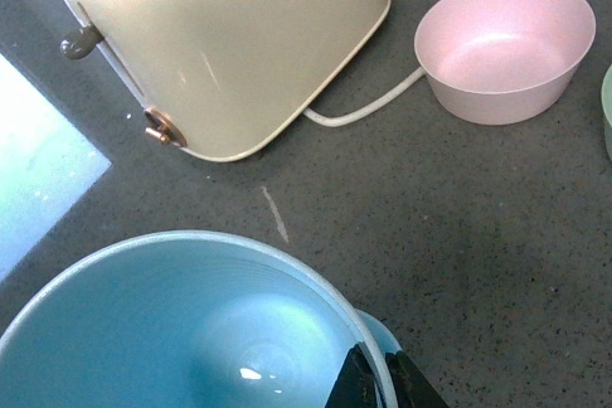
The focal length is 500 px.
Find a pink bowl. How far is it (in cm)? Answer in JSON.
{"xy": [505, 47], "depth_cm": 38.0}
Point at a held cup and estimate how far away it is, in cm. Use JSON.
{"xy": [155, 407], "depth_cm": 14.3}
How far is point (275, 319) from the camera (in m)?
0.156
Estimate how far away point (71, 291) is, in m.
0.103
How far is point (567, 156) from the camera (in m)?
0.330
